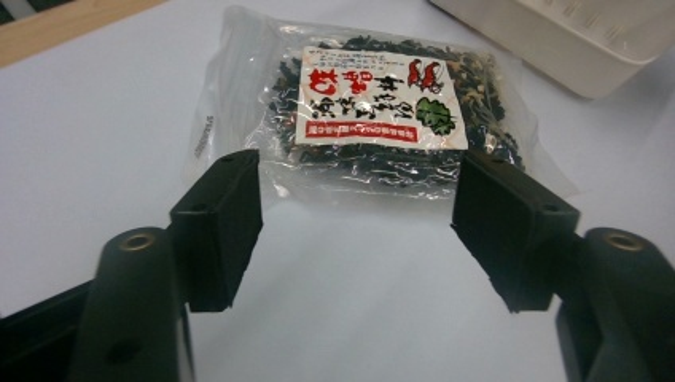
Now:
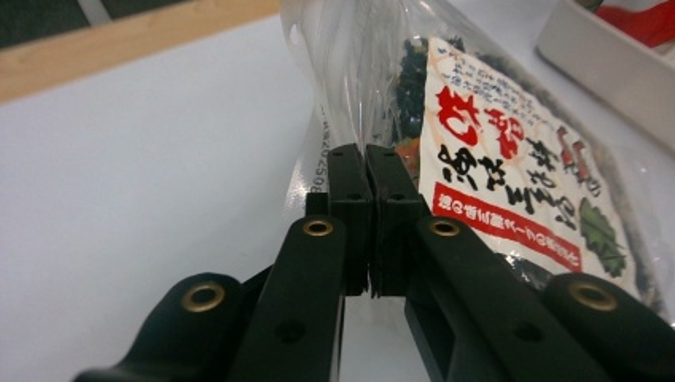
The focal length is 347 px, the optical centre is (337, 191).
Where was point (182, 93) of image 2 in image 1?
[142, 59]
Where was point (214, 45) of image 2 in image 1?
[161, 22]
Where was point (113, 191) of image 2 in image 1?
[103, 131]
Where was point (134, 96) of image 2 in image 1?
[105, 65]
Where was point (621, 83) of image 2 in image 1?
[483, 14]
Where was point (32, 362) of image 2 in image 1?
[71, 237]
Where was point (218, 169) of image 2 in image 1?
[180, 108]
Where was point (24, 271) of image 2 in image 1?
[50, 186]
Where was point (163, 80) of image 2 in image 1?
[125, 51]
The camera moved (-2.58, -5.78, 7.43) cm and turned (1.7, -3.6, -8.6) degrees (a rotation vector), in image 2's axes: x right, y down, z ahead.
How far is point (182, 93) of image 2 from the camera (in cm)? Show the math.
In image 1: (142, 59)
Lens distortion: small
Corrected for the turn = (142, 59) rotated by (-1.7, 3.6, 8.6) degrees = (192, 50)
Shift in y = 50 - 93 = -43 px
Pixels from centre = 50 - 191 = -141 px
Depth = (focal length * move down - pixels from centre * move ahead) / shift = (347 * (-5.78) - (-141) * 7.43) / (-43) = (-2005.66 - (-1047.63)) / (-43) = -958.03 / (-43) = 22.3 cm
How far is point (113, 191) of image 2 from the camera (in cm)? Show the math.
In image 1: (103, 131)
Lens distortion: small
Corrected for the turn = (103, 131) rotated by (-1.7, 3.6, 8.6) degrees = (145, 112)
Shift in y = 112 - 191 = -79 px
Pixels from centre = 112 - 191 = -79 px
Depth = (focal length * move down - pixels from centre * move ahead) / shift = (347 * (-5.78) - (-79) * 7.43) / (-79) = (-2005.66 - (-586.97)) / (-79) = -1418.69 / (-79) = 18.0 cm
